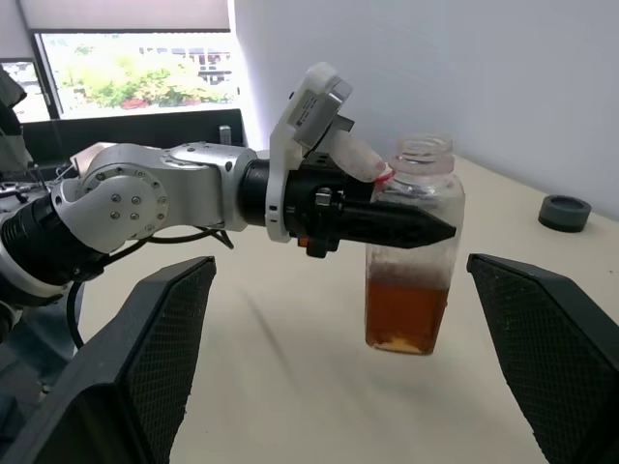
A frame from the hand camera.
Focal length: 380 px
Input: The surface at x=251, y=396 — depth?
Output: Approximately 316 mm.
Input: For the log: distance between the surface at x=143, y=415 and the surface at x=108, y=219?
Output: It's about 213 mm.
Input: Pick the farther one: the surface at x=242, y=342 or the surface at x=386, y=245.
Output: The surface at x=242, y=342 is further away.
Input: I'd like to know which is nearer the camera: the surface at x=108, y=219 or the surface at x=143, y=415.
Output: The surface at x=143, y=415 is in front.
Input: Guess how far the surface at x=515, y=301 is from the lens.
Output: Depth: 83 mm.
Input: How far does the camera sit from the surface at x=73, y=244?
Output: Close to 250 mm.
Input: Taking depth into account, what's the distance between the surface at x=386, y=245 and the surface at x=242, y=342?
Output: approx 199 mm
